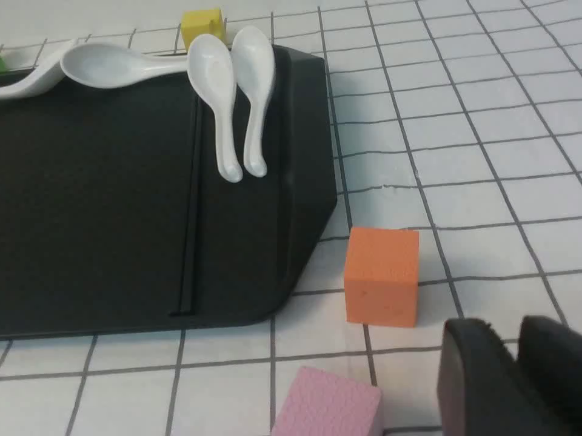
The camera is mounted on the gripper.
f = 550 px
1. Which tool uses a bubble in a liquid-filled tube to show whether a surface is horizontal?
A spirit level
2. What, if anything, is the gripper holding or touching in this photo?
The gripper doesn't appear to be holding or touching anything.
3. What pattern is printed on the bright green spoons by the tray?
The spoons by the tray are plain white, not bright green.
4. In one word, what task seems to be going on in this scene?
Sorting
5. Figure out whether the spot at <45, 221> or the pink cube seen at <328, 402> is nearer the camera.
the pink cube seen at <328, 402>
